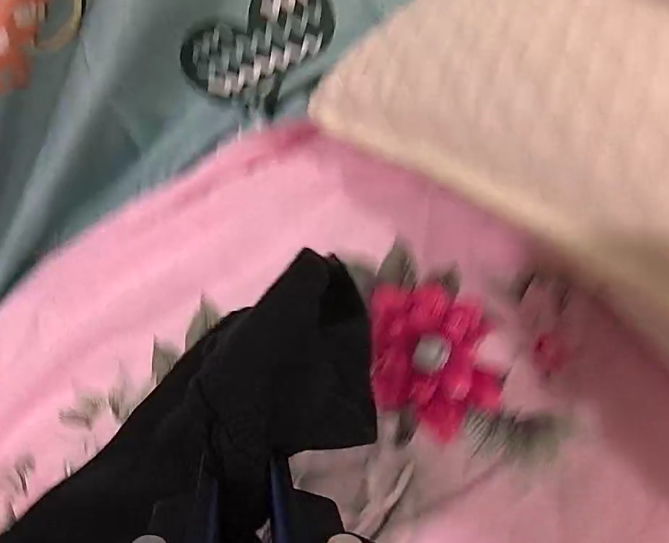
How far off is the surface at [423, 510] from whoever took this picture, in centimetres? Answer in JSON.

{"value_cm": 15.7}

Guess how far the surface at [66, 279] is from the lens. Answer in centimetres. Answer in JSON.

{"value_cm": 31.7}

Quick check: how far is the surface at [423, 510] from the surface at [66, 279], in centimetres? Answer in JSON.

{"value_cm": 31.5}

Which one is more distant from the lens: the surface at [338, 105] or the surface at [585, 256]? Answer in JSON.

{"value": "surface at [338, 105]"}

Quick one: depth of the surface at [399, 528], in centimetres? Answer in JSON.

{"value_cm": 15.5}

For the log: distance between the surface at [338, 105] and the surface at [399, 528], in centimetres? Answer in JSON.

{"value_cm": 23.7}

